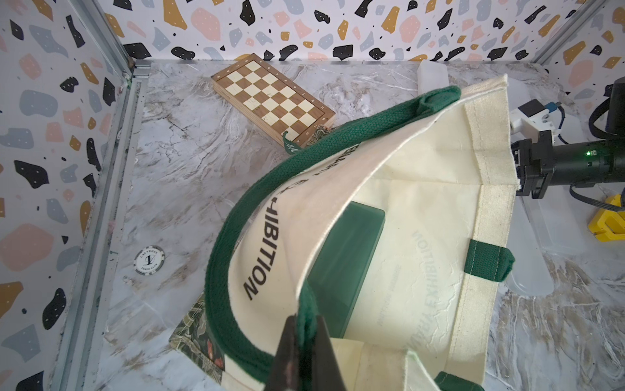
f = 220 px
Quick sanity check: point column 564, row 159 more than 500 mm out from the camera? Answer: no
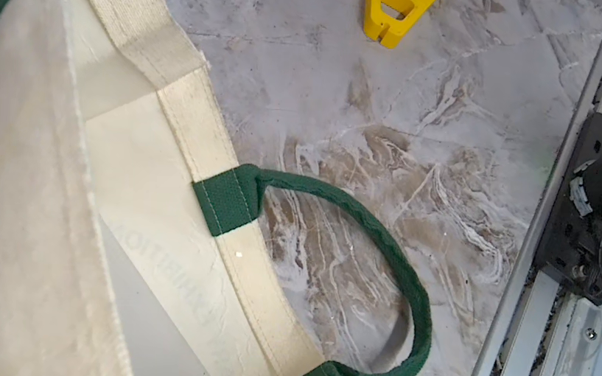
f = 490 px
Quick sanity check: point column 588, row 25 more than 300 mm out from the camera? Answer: yes
